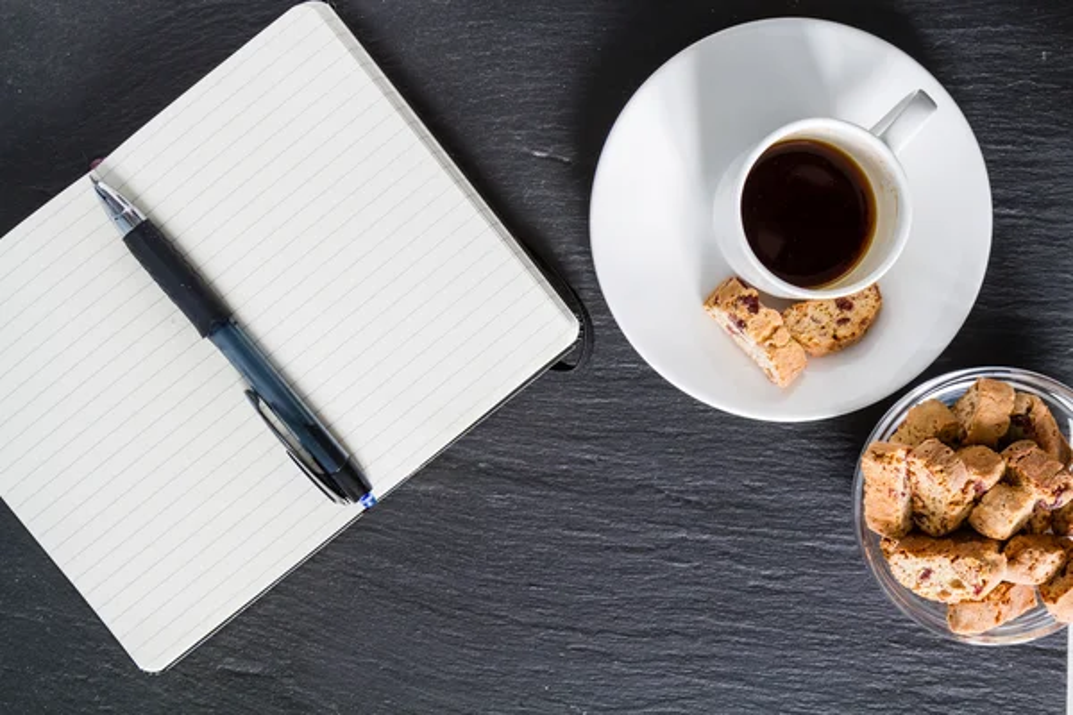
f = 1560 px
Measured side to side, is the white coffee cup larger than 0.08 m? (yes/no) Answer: No.
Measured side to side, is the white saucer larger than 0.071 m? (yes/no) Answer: Yes.
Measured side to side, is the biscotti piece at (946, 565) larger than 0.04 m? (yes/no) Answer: No.
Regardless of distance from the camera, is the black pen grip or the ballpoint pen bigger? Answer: The ballpoint pen.
